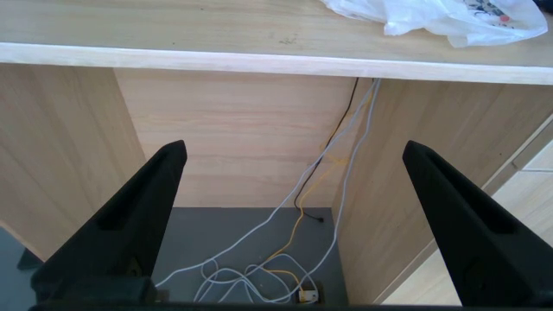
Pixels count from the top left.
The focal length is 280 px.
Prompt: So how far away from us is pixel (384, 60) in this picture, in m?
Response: roughly 0.237 meters

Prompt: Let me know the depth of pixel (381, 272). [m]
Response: roughly 0.804 meters

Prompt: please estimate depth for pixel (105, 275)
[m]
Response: roughly 0.069 meters

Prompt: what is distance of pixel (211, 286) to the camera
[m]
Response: roughly 1.069 meters

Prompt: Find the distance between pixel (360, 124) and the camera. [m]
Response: roughly 0.927 meters

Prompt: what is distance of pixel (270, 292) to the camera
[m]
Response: roughly 1.065 meters

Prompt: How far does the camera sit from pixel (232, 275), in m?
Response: roughly 1.097 meters

